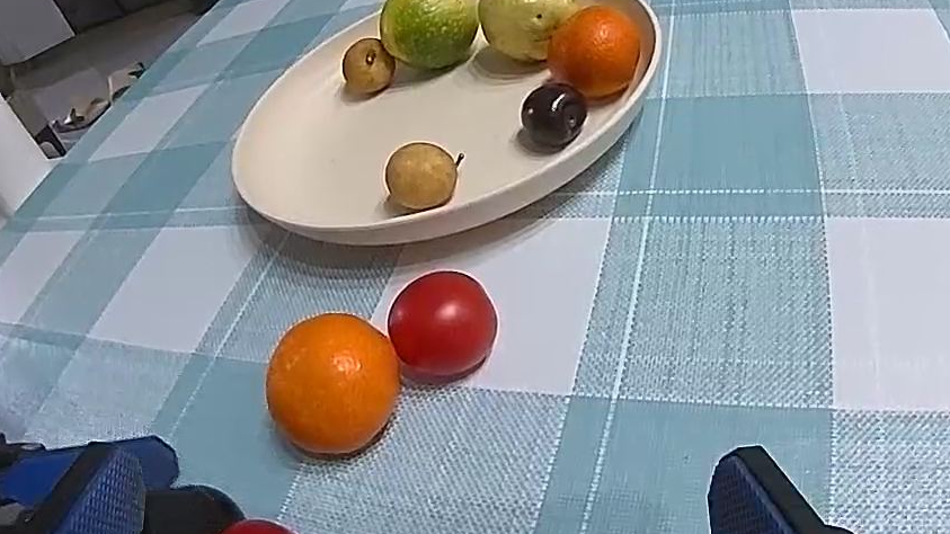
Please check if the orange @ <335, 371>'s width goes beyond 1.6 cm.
yep

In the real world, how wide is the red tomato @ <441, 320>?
3.1 cm, roughly.

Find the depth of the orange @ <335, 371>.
About 18.5 cm.

